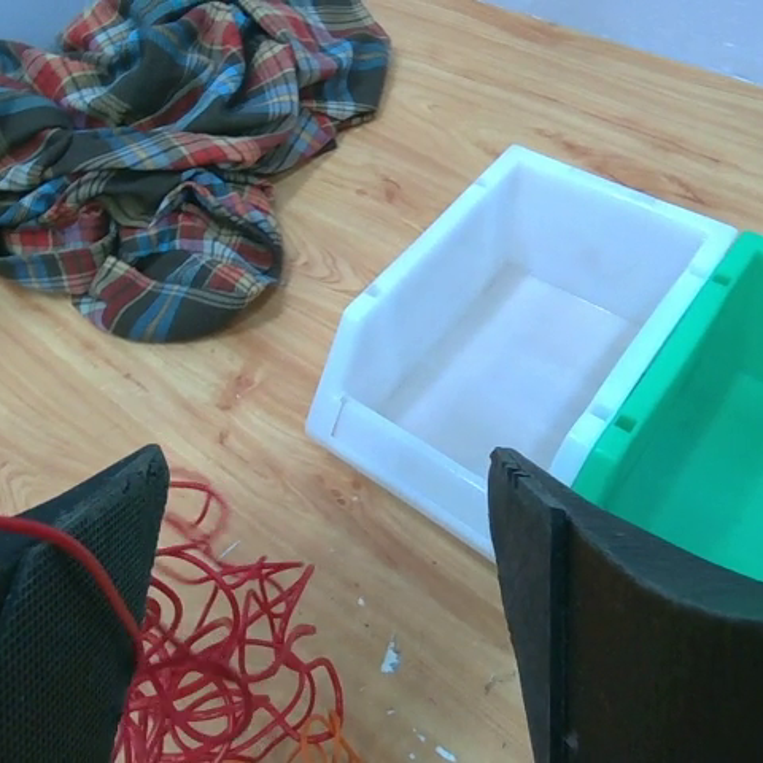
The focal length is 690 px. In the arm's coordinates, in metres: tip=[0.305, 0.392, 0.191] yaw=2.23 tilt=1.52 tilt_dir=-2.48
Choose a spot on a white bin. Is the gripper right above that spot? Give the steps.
White bin: pixel (499, 337)
Spot straight below the gripper: (384, 676)
Gap right in the image ≈ 0.070 m
Gap up in the image ≈ 0.176 m
Image right, in the arm's axes = (cos(yaw), sin(yaw)) = (cos(2.23), sin(2.23)) = (-0.612, 0.790)
Image up, in the arm's axes = (-sin(yaw), cos(yaw)) = (-0.790, -0.612)
Move = gap right × image right + gap up × image up = 0.070 × (-0.612, 0.790) + 0.176 × (-0.790, -0.612) = (-0.182, -0.052) m
New position = tip + move = (0.305, 0.392) + (-0.182, -0.052) = (0.123, 0.340) m
Length of the move = √((-0.182)² + (-0.052)²) = 0.189 m
Lined up (within 0.02 m)? 0.189 ≥ 0.02, so no
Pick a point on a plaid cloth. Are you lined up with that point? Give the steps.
Plaid cloth: pixel (73, 166)
Spot straight below the gripper: (384, 676)
Gap right in the image ≈ -0.173 m
Gap up in the image ≈ 0.270 m
Image right, in the arm's axes = (cos(yaw), sin(yaw)) = (cos(2.23), sin(2.23)) = (-0.612, 0.790)
Image up, in the arm's axes = (-sin(yaw), cos(yaw)) = (-0.790, -0.612)
Move = gap right × image right + gap up × image up = -0.173 × (-0.612, 0.790) + 0.270 × (-0.790, -0.612) = (-0.107, -0.302) m
New position = tip + move = (0.305, 0.392) + (-0.107, -0.302) = (0.198, 0.090) m
Length of the move = √((-0.107)² + (-0.302)²) = 0.320 m
Lined up (within 0.02 m)? 0.320 ≥ 0.02, so no
